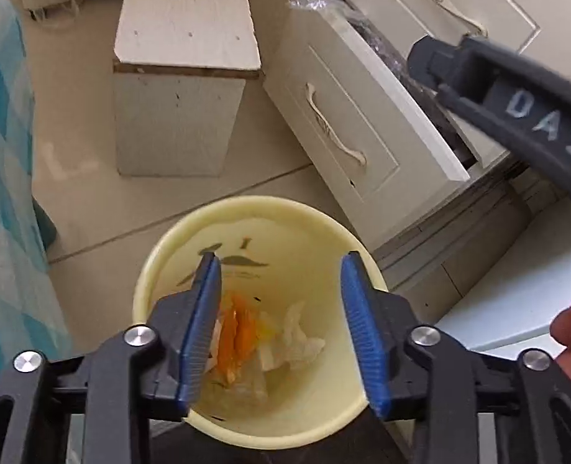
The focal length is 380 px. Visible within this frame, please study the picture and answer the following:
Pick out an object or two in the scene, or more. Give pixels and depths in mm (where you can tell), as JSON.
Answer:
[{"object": "pale yellow bin", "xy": [169, 267]}, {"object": "bottom drawer", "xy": [343, 117], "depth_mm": 479}, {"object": "white tissue", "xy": [296, 337], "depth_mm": 468}, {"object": "orange peel", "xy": [240, 337], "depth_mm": 435}, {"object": "white stool", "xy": [184, 42], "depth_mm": 378}]

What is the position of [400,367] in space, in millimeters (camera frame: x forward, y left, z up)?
(77, -24, -30)

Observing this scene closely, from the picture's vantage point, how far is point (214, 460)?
461 millimetres

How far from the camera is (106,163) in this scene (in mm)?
570

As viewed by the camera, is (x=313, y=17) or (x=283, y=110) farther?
(x=283, y=110)

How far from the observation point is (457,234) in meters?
0.741

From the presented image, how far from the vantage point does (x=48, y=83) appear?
1.910ft

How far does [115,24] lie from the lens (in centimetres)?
67.6

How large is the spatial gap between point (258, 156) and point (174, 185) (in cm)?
15.9

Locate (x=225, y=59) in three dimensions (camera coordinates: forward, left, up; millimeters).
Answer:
(386, 66, 187)

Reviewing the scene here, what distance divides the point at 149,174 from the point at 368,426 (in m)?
0.524

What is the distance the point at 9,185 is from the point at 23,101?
0.131 m

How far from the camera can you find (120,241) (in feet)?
1.770

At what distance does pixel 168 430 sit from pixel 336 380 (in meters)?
0.264

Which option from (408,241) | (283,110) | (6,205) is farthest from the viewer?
(408,241)

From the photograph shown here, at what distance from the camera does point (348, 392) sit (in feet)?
1.040

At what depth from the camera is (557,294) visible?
329 millimetres

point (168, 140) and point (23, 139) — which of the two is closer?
point (23, 139)
